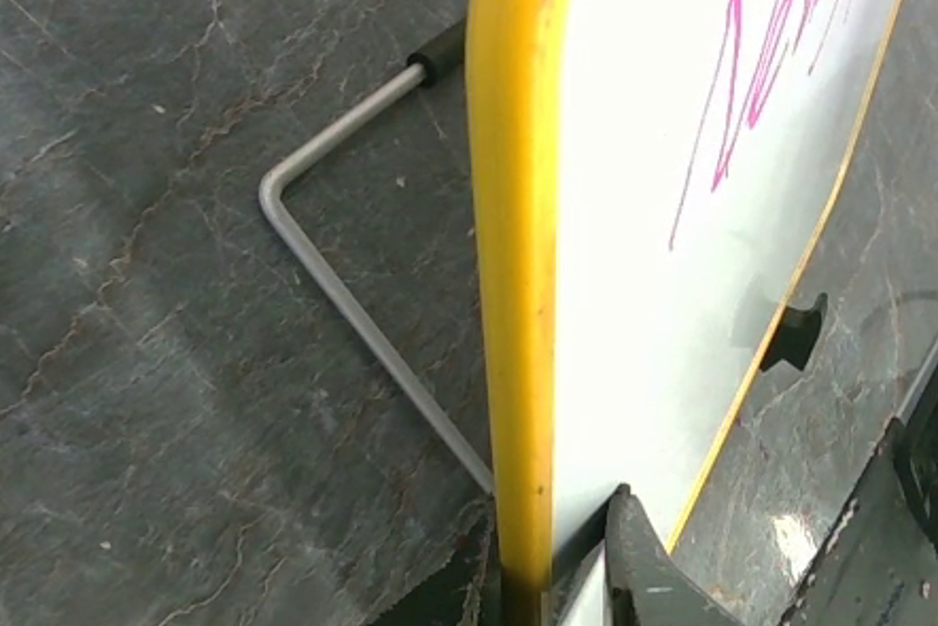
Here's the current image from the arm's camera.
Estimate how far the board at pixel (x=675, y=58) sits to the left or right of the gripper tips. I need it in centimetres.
1.4 to the right
